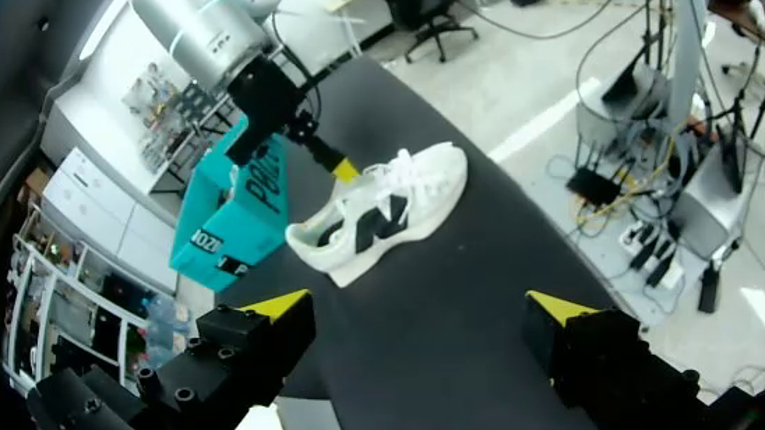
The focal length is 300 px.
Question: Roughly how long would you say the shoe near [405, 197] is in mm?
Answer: It's 277 millimetres long.

